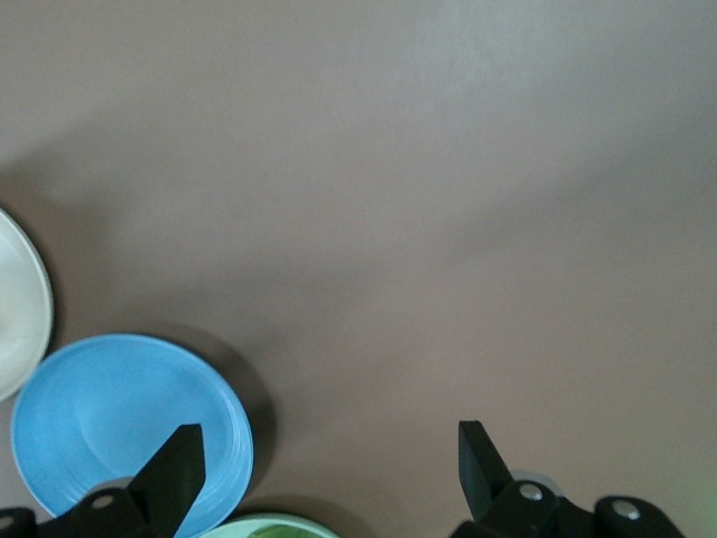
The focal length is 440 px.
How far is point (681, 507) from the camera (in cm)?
39.6
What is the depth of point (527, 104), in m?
0.320
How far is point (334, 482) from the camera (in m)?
0.388
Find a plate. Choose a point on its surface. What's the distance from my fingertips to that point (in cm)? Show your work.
Where the fingertips would meet: pixel (332, 428), depth ≈ 16.4 cm
Plate: pixel (103, 402), depth ≈ 36.7 cm
Ahead = object depth - fingertip depth = 36.7 - 16.4 = 20.3 cm
Right of the fingertips ≈ -20.9 cm
Down from the fingertips ≈ 5.3 cm
Distance = sqrt(ahead^2 + right^2 + down^2) = sqrt(20.3^2 + (-20.9)^2 + 5.3^2) = 29.6 cm
